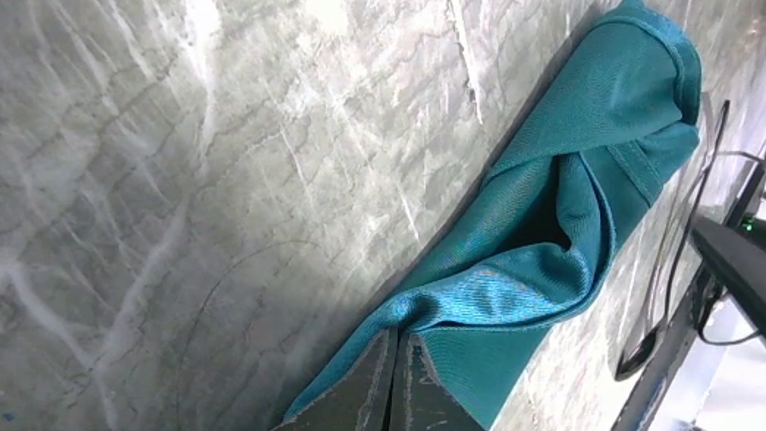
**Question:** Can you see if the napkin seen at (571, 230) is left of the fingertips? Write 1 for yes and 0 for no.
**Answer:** 0

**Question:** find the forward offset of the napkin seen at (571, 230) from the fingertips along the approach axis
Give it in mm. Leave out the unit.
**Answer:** 39

